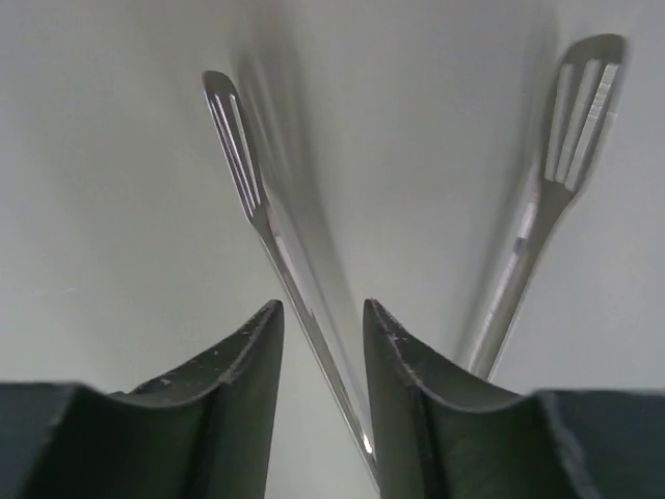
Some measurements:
which one is more distant the spot at <25, 242> or the spot at <61, 379>
Format: JSON
Answer: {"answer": "spot at <61, 379>"}
which one is more distant the spot at <404, 377> or the spot at <504, 72>
Format: JSON
Answer: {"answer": "spot at <504, 72>"}
which one is more distant the spot at <132, 416> or the spot at <516, 225>
Format: JSON
Answer: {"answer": "spot at <516, 225>"}
